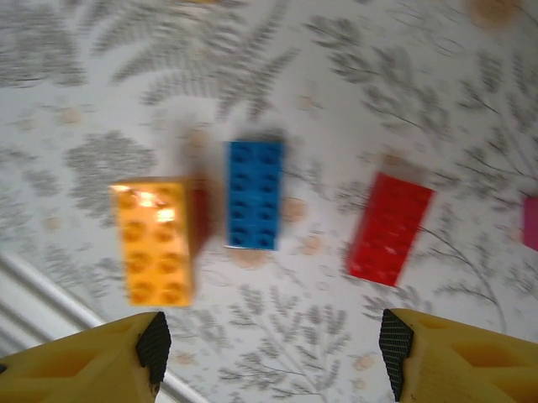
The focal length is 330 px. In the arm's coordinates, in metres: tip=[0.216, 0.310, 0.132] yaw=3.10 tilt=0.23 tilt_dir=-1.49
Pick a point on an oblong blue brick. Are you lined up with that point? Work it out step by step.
Oblong blue brick: pixel (254, 196)
Going straight down, the gripper lands at: (277, 226)
Offset right in the picture ≈ -0.013 m
Offset up in the picture ≈ 0.018 m
Picture right, in the arm's axes = (cos(yaw), sin(yaw)) = (cos(3.10), sin(3.10)) = (-0.999, 0.042)
Picture up, in the arm's axes = (-sin(yaw), cos(yaw)) = (-0.042, -0.999)
Move = offset right · picture right + offset up · picture up = -0.013 · (-0.999, 0.042) + 0.018 · (-0.042, -0.999) = (0.012, -0.019) m
Target = tip + move = (0.216, 0.310) + (0.012, -0.019) = (0.228, 0.291) m
Length of the move = √(0.012² + (-0.019)²) = 0.022 m
Lined up (within 0.02 m)? 0.022 ≥ 0.02, so no
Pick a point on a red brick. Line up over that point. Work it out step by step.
Red brick: pixel (388, 229)
Going straight down, the gripper lands at: (277, 226)
Offset right in the picture ≈ 0.064 m
Offset up in the picture ≈ -0.003 m
Picture right, in the arm's axes = (cos(yaw), sin(yaw)) = (cos(3.10), sin(3.10)) = (-0.999, 0.042)
Picture up, in the arm's axes = (-sin(yaw), cos(yaw)) = (-0.042, -0.999)
Move = offset right · picture right + offset up · picture up = 0.064 · (-0.999, 0.042) + (-0.003) · (-0.042, -0.999) = (-0.064, 0.006) m
Target = tip + move = (0.216, 0.310) + (-0.064, 0.006) = (0.152, 0.316) m
Length of the move = √((-0.064)² + 0.006²) = 0.064 m
Already lined up (within 0.02 m)? 0.064 ≥ 0.02, so no
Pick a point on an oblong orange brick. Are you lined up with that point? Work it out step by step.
Oblong orange brick: pixel (155, 243)
Going straight down, the gripper lands at: (277, 226)
Offset right in the picture ≈ -0.057 m
Offset up in the picture ≈ 0.003 m
Picture right, in the arm's axes = (cos(yaw), sin(yaw)) = (cos(3.10), sin(3.10)) = (-0.999, 0.042)
Picture up, in the arm's axes = (-sin(yaw), cos(yaw)) = (-0.042, -0.999)
Move = offset right · picture right + offset up · picture up = -0.057 · (-0.999, 0.042) + 0.003 · (-0.042, -0.999) = (0.057, -0.005) m
Target = tip + move = (0.216, 0.310) + (0.057, -0.005) = (0.273, 0.305) m
Length of the move = √(0.057² + (-0.005)²) = 0.057 m
Lined up (within 0.02 m)? 0.057 ≥ 0.02, so no
